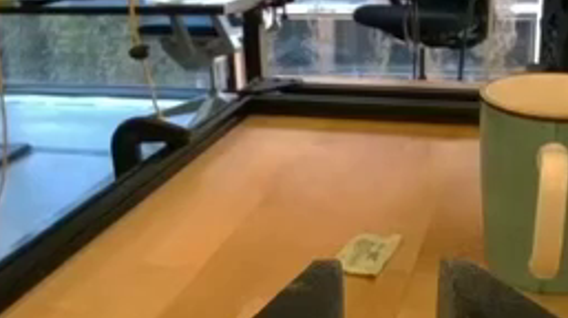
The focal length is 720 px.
Pixel (266, 12) or pixel (275, 250): which one is nearer the camera?
=> pixel (275, 250)
Report the depth value at pixel (193, 25). Answer in m. Number only.
=> 2.49
Give the depth of pixel (36, 166) relative to the camera. Answer in m. Number only.
=> 3.10
